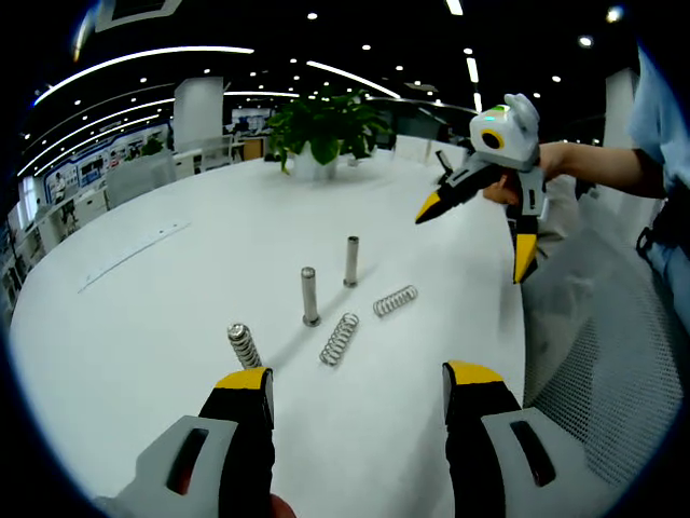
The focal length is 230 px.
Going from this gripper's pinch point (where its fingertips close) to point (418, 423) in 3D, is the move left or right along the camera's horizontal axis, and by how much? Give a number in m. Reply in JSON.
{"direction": "right", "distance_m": 0.043}

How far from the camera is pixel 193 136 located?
3.452 m

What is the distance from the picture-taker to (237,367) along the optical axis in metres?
0.160

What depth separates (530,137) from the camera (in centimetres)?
16.4

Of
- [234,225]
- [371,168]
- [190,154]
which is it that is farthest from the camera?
[190,154]

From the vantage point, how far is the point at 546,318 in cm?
20.6

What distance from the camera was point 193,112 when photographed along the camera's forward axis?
318.9 centimetres

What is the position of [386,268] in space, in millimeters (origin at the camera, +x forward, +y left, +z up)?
(298, -42, -8)

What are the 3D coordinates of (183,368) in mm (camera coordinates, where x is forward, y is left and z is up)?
(144, 151, -94)

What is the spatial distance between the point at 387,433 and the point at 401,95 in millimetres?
6681

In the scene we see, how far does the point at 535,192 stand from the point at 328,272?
0.262 metres

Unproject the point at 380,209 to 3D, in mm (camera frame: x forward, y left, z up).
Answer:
(479, -54, 112)

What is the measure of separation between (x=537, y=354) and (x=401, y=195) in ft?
1.630

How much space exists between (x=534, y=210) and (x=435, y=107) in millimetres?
6290

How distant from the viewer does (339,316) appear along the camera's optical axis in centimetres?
22.3

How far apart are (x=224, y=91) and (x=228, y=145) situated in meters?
3.491

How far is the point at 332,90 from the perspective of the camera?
0.507 m

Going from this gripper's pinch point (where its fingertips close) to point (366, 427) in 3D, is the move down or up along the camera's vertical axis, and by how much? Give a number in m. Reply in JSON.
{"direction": "down", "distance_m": 0.058}

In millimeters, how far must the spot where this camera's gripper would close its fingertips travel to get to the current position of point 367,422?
59

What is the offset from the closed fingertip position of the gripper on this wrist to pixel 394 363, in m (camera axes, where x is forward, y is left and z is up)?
(0.065, -0.030, -0.027)

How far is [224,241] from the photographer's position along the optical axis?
0.329m

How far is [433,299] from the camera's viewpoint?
25.2cm

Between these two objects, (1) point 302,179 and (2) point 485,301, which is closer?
(2) point 485,301

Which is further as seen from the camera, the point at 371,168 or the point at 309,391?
the point at 371,168

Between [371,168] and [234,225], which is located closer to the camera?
[234,225]

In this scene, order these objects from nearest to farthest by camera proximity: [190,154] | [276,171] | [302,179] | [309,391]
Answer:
[309,391] < [302,179] < [276,171] < [190,154]

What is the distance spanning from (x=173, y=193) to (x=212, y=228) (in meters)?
0.440
